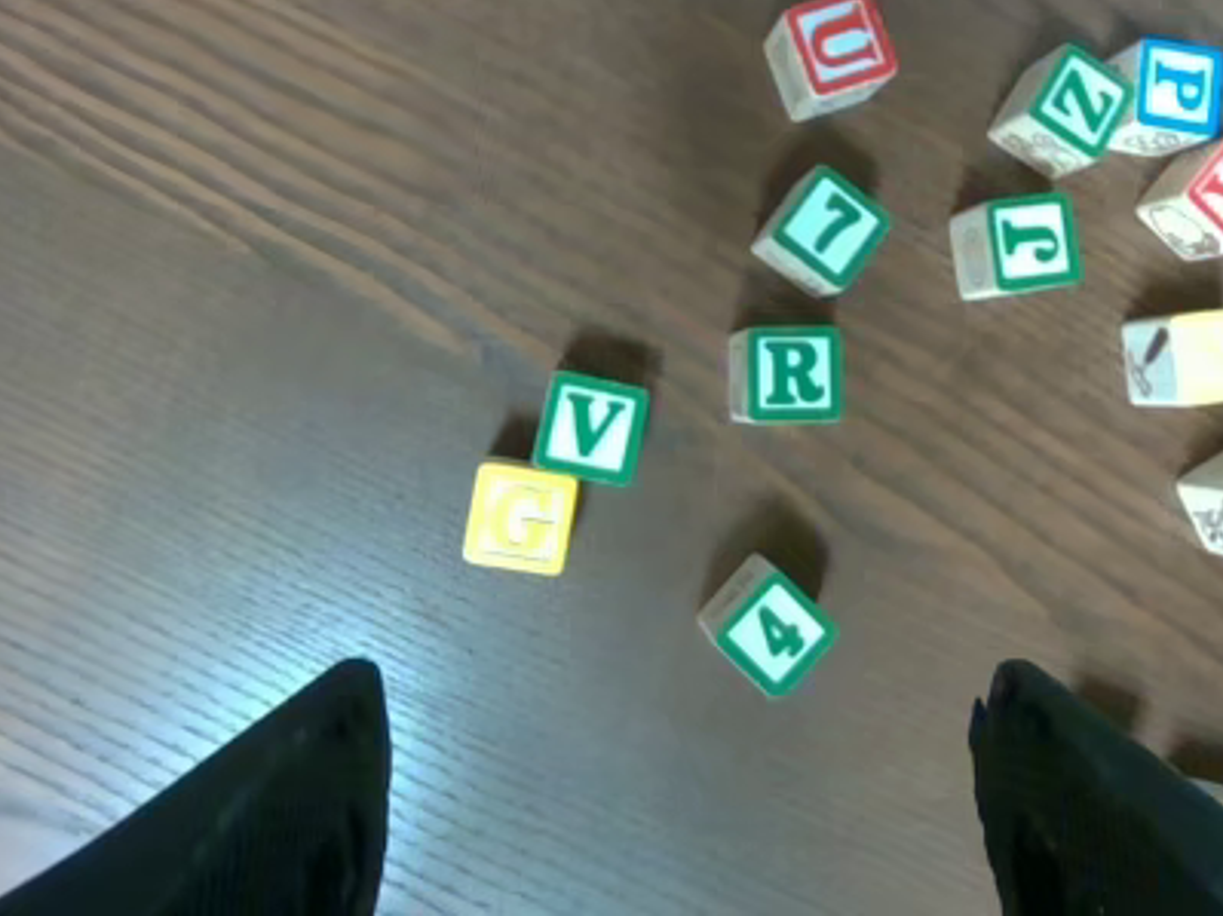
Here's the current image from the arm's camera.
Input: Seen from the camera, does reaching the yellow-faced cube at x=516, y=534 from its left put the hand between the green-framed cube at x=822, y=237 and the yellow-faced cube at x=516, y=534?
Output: no
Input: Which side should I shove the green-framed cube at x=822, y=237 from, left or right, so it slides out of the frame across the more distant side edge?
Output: right
